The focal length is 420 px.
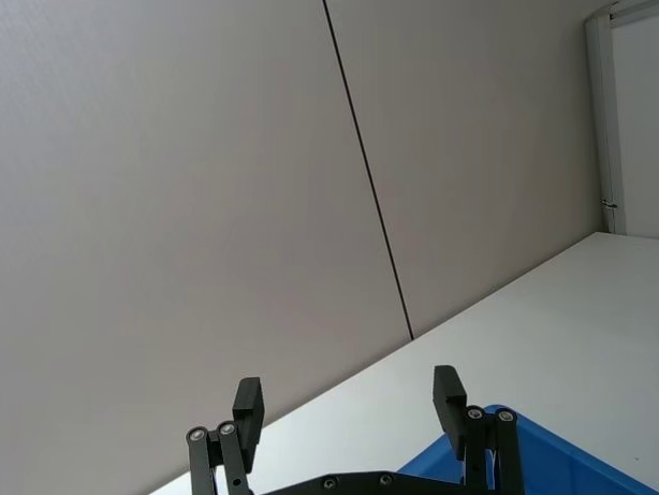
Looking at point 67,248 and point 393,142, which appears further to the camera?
point 393,142

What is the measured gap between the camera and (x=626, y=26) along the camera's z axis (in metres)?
0.613

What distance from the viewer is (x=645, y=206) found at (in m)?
0.678

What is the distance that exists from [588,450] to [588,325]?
0.204 m

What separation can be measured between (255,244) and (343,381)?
23.0 centimetres

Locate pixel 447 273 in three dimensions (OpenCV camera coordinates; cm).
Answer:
(17.6, 3.8, 63.5)

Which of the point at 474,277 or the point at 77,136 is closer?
the point at 77,136

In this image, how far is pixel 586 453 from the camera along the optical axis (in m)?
0.296

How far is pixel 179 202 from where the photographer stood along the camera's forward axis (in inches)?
17.67

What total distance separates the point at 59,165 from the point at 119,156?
0.053m

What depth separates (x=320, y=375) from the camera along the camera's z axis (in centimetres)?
56.1

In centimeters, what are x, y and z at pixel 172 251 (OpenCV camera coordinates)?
(-16.9, 0.5, 45.3)

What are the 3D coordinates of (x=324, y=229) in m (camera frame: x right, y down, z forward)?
(-0.006, -0.023, 0.532)

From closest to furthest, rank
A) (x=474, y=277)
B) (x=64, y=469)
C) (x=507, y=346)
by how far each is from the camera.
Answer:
1. (x=64, y=469)
2. (x=507, y=346)
3. (x=474, y=277)

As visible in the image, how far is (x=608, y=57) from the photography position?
0.645 meters

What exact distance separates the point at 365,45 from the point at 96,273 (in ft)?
1.324

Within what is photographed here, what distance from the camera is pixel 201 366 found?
48.7cm

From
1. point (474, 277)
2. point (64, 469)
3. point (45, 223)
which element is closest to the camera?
point (45, 223)

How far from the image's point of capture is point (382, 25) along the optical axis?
0.522 m

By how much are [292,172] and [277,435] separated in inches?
12.48

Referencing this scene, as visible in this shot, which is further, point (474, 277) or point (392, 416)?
point (474, 277)

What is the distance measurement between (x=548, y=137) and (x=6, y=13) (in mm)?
712

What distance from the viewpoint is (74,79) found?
0.390m
